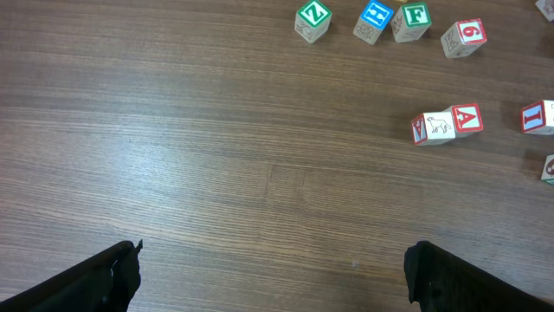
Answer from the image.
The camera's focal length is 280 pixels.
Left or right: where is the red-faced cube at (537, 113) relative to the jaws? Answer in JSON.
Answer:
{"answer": "right"}
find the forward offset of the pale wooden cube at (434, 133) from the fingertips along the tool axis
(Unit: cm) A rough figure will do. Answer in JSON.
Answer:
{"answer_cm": 20}
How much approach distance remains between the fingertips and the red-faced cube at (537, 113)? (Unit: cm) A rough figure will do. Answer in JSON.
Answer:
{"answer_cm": 22}
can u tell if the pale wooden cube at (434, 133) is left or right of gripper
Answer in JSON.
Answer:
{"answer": "right"}
